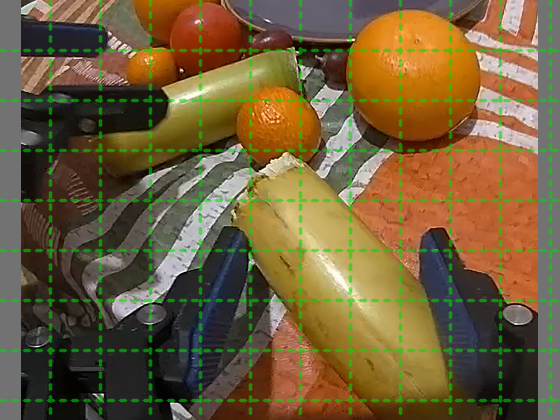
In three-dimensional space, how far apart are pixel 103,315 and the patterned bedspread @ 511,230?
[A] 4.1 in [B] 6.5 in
B
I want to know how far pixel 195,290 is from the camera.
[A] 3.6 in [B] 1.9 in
A
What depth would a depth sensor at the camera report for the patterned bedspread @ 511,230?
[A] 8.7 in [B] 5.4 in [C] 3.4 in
B
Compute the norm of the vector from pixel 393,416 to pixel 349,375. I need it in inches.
0.7 in
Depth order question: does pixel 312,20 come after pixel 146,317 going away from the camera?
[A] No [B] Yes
B
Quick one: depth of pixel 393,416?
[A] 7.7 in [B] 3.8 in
B
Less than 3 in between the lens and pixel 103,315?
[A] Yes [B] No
B
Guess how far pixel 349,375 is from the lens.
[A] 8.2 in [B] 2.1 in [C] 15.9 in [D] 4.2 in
D
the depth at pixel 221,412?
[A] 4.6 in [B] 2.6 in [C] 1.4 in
A
